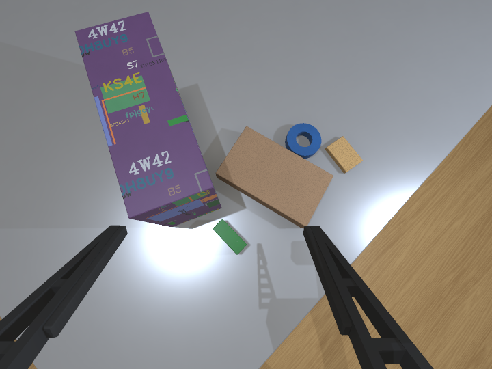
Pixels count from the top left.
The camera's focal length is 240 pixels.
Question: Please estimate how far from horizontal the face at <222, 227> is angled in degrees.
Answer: 0

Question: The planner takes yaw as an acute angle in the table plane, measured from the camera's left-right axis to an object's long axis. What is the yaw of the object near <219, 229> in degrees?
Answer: 45

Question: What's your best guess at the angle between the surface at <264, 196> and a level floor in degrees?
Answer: 1

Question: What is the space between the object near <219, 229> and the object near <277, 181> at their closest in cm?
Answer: 6.2

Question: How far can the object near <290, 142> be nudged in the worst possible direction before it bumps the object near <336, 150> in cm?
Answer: 1.4

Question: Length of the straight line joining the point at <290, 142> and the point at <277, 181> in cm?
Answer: 8.7

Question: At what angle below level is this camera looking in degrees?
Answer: 77

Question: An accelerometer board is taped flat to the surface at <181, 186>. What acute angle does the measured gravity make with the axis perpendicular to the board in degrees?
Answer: 0

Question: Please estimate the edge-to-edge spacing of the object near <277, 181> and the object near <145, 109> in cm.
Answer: 1.1

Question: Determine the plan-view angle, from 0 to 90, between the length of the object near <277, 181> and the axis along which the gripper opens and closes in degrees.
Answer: 31

